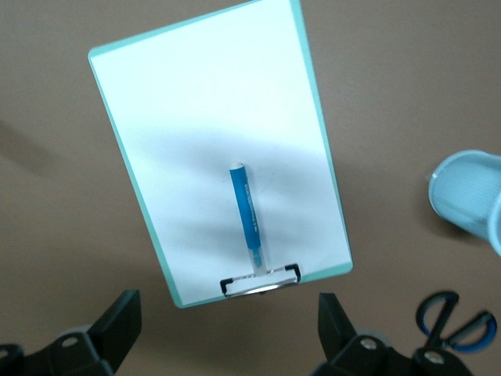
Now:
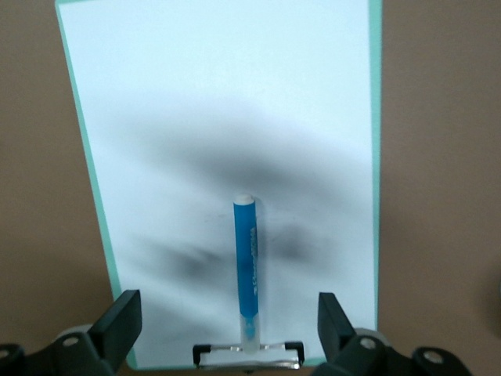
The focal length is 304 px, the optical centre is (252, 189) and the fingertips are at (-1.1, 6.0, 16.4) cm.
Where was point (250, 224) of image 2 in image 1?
[243, 182]
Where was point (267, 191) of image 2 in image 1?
[251, 158]
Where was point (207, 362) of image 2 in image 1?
[231, 290]
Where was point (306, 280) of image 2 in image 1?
[291, 216]
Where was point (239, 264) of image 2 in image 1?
[241, 212]
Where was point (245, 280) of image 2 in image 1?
[247, 223]
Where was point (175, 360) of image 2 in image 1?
[209, 294]
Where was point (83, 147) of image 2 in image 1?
[125, 165]
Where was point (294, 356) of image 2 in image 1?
[293, 274]
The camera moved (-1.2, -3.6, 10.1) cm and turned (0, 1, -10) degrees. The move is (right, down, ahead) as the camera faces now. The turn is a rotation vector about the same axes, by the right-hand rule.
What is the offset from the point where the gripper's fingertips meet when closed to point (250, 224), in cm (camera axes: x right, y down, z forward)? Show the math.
In image 1: (243, 182)
Lens distortion: small
With the camera's turn undone = (243, 182) rotated by (0, -1, 10) degrees = (239, 180)
Disparity in y = 180 − 224 = -44 px
Pixels from centre = 180 − 189 = -9 px
Depth = (focal length × move down − pixels from centre × move ahead) ÷ disparity = (304 × (-3.6) − (-9) × 10.1) ÷ (-44) = (-1094.4 − (-90.9)) ÷ (-44) = -1003.5 ÷ (-44) = 22.8 cm
Right of the camera = (x − centre x) × depth ÷ focal length = (250 − 252) × 22.8 ÷ 304 = -0.1 cm
Down from the camera = (y − centre y) × depth ÷ focal length = (224 − 189) × 22.8 ÷ 304 = 2.6 cm
Offset = (right, down, depth) − fingertips = (-0.1, 2.6, 22.8) − (-1.1, 6.0, 16.4) = (1.0, -3.4, 6.4) cm
Is that point where the fingertips would close? no
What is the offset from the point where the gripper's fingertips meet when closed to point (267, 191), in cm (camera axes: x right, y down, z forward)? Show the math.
In image 1: (251, 158)
Lens distortion: small
With the camera's turn undone = (251, 158) rotated by (0, -1, 10) degrees = (251, 158)
Disparity in y = 158 − 191 = -33 px
Pixels from centre = 158 − 189 = -31 px
Depth = (focal length × move down − pixels from centre × move ahead) ÷ disparity = (304 × (-3.6) − (-31) × 10.1) ÷ (-33) = (-1094.4 − (-313.1)) ÷ (-33) = -781.3 ÷ (-33) = 23.7 cm
Right of the camera = (x − centre x) × depth ÷ focal length = (267 − 252) × 23.7 ÷ 304 = 1.2 cm
Down from the camera = (y − centre y) × depth ÷ focal length = (191 − 189) × 23.7 ÷ 304 = 0.2 cm
Offset = (right, down, depth) − fingertips = (1.2, 0.2, 23.7) − (-1.1, 6.0, 16.4) = (2.3, -5.8, 7.3) cm
Is that point where the fingertips would close? no
